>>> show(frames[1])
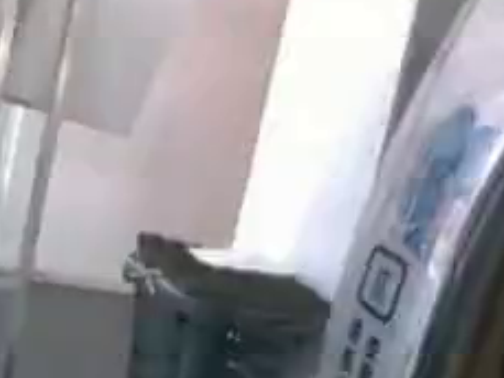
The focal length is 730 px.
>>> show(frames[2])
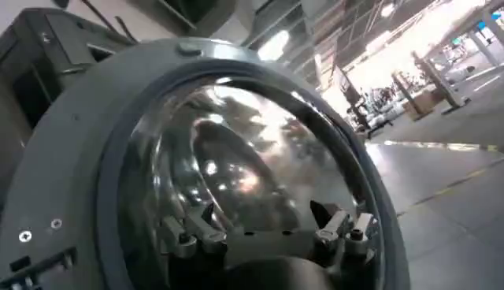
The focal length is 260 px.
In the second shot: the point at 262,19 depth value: 5.71 metres
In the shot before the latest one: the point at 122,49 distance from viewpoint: 1.51 metres
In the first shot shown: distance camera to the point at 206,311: 1.31 metres
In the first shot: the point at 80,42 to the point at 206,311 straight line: 0.56 metres
